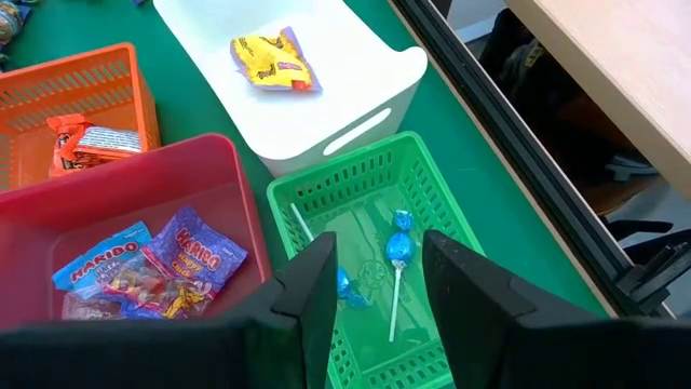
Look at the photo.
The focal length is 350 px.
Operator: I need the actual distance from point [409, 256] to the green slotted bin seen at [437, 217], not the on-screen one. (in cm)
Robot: about 3.6 cm
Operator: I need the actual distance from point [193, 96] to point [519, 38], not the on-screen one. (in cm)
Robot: about 79.0 cm
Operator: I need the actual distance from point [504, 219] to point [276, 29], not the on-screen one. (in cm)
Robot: about 27.2 cm
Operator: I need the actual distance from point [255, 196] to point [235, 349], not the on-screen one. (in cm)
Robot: about 26.7 cm
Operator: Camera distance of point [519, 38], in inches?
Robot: about 32.3 in
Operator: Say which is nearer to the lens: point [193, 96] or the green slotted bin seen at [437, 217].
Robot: the green slotted bin seen at [437, 217]
